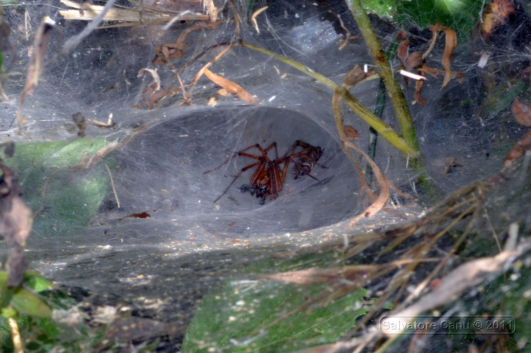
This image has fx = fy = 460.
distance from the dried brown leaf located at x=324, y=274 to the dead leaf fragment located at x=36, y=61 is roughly five inches
